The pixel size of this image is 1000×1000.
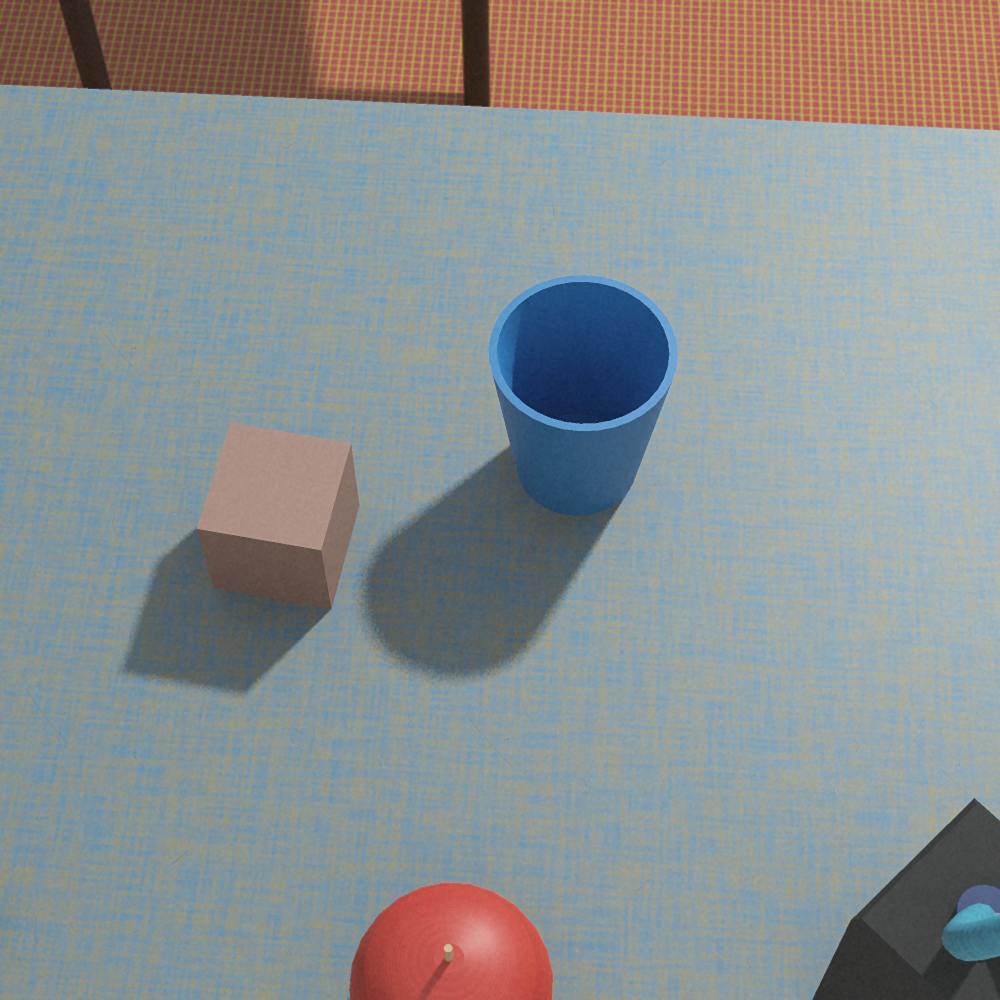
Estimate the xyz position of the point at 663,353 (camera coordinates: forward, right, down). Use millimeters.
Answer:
(693, 59, -53)

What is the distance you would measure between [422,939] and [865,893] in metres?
0.16

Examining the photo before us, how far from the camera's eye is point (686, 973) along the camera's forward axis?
648 mm

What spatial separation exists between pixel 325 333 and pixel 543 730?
0.20 m

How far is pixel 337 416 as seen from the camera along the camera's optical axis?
29.98 inches

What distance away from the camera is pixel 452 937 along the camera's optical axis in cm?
59.4

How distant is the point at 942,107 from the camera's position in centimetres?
200.8

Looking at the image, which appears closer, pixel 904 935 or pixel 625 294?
pixel 904 935

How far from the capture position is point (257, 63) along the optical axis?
2043 mm

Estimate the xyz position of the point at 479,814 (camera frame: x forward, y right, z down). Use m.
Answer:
(0.677, -0.007, 0.111)

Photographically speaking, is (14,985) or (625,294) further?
(625,294)

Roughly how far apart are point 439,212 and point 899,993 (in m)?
0.39

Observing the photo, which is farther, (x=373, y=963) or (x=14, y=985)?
(x=14, y=985)

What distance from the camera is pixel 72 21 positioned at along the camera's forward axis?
5.960ft

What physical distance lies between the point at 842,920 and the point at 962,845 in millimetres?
103

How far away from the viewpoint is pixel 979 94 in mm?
2017

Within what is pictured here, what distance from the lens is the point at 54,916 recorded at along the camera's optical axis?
25.95 inches
